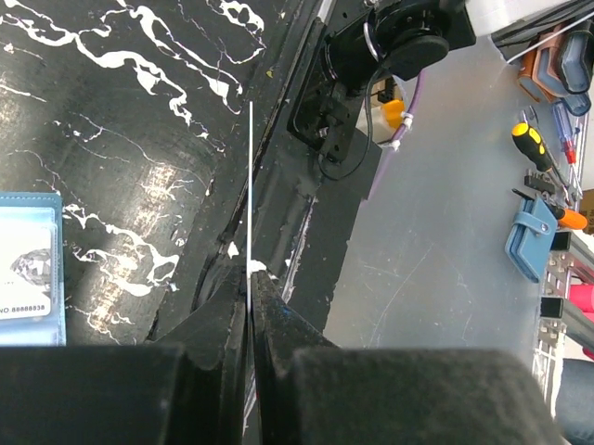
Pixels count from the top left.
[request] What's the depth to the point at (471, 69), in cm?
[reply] 57.3
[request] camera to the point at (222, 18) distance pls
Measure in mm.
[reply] 344
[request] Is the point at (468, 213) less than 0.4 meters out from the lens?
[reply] nope
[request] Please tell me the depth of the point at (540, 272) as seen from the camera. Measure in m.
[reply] 0.601
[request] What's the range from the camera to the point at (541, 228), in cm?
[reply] 59.3
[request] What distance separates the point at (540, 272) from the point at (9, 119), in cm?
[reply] 65.5
